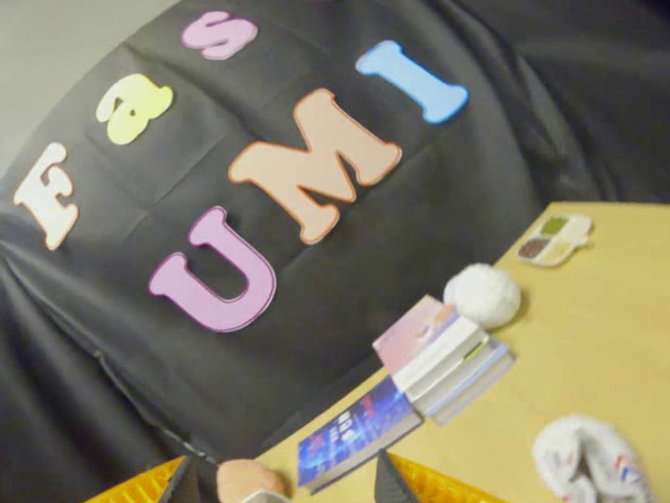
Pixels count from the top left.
Compute the depth of the blue book @ x=352, y=437 in camera coordinates. Use a full sentence. -> Measured from the camera, the blue book @ x=352, y=437 is 58.0 centimetres away.
Tell me how far into the scene the surface at x=196, y=270 sits, measured from the camera. Use a full sentence. -> From the viewpoint of this photo, the surface at x=196, y=270 is 91.7 centimetres away.
At what distance from the camera does the surface at x=240, y=468 appear? Use a full sentence. -> The surface at x=240, y=468 lies at roughly 59.7 centimetres from the camera.
Distance of the small palette-like tray @ x=552, y=238 from the lens? Use a full sentence. -> The small palette-like tray @ x=552, y=238 sits 73.9 centimetres from the camera.
Between the blue book @ x=352, y=437 and the white fluffy ball @ x=484, y=296, how far is it? Use a full sentence. -> The distance separating the white fluffy ball @ x=484, y=296 and the blue book @ x=352, y=437 is roughly 37.6 centimetres.
Which sits further from the lens, the white fluffy ball @ x=484, y=296 or the surface at x=207, y=146? Use a full sentence. -> Between the surface at x=207, y=146 and the white fluffy ball @ x=484, y=296, the one lying at greater depth is the surface at x=207, y=146.
How much farther into the scene does the surface at x=249, y=376 lie than the surface at x=38, y=448? Use a full sentence. -> Taking the surface at x=38, y=448 as the reference, the surface at x=249, y=376 is farther away by 39.7 centimetres.
